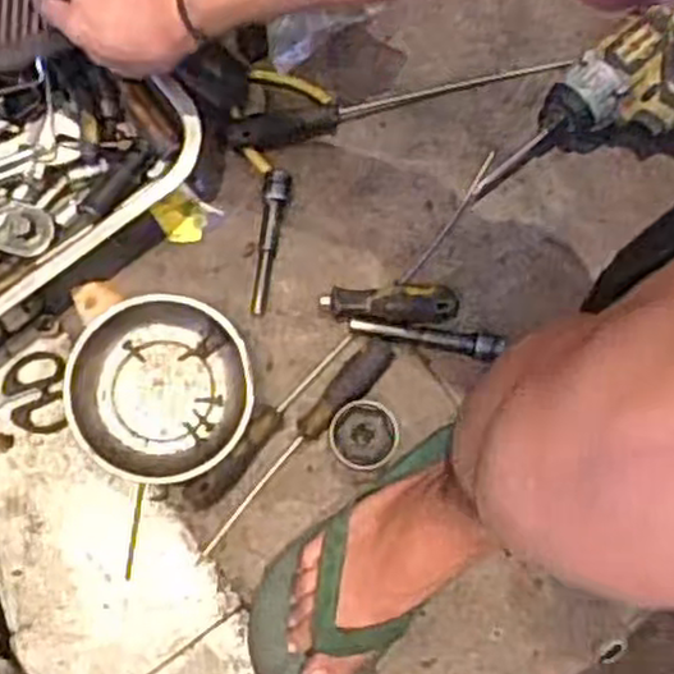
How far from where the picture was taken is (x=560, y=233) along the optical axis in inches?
30.66

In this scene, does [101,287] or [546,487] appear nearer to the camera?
[546,487]

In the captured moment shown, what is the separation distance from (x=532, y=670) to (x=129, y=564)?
33.2cm

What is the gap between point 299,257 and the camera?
2.529ft

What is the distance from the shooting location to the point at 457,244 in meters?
0.776

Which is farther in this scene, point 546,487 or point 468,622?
point 468,622

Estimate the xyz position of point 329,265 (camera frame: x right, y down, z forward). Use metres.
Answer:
(-0.007, -0.061, 0.772)

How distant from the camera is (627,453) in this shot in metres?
0.270

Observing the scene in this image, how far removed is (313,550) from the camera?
689mm

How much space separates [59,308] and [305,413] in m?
0.227

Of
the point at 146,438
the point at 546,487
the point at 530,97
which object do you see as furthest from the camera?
the point at 530,97

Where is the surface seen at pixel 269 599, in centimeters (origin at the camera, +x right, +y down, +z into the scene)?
(-5.3, 20.4, 70.9)

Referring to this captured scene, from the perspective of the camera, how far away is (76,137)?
0.742m

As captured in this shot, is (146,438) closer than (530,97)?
Yes

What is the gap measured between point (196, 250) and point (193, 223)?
0.078 feet

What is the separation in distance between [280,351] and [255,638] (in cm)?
22.9

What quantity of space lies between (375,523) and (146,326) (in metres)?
0.241

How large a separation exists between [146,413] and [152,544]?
109 millimetres

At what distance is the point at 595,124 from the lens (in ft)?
2.502

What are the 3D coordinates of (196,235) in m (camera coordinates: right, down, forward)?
(-0.120, -0.086, 0.772)

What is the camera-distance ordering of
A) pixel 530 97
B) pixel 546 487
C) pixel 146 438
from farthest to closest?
pixel 530 97
pixel 146 438
pixel 546 487

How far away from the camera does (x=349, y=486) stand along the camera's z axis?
2.426 ft

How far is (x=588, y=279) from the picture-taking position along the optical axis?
0.767 meters
